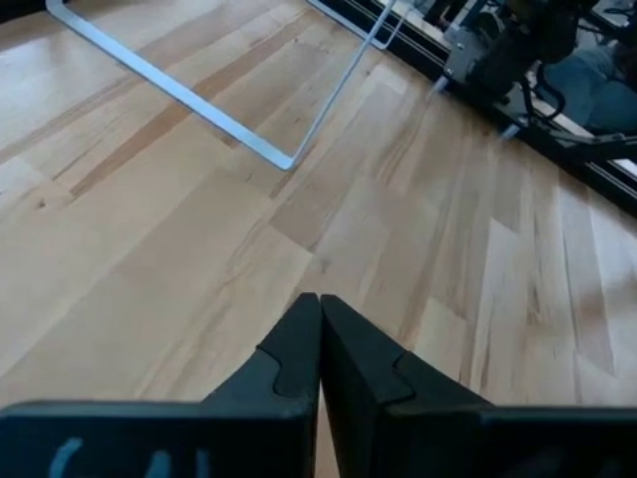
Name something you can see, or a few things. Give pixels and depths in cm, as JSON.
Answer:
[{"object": "table", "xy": [124, 266], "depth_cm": 22.6}]

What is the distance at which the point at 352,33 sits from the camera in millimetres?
541

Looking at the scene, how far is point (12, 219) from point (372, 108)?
1.133 feet

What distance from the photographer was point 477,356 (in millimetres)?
307

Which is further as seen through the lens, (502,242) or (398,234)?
(502,242)

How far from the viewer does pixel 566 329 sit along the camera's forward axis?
37.3 centimetres

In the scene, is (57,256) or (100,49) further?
(100,49)

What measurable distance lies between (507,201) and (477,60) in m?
0.208

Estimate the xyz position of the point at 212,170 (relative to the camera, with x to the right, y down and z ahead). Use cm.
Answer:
(-7.4, -4.8, 29.7)

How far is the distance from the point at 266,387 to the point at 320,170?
0.300 metres

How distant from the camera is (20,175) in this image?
0.228 m

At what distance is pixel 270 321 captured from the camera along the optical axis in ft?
0.812

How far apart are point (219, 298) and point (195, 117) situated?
0.153m

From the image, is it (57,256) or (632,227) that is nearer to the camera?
(57,256)

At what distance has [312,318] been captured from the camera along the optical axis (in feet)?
0.294

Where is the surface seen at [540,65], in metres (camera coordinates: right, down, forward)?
(0.275, -0.215, 0.555)

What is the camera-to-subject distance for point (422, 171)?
420 mm

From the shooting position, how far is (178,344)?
215 mm
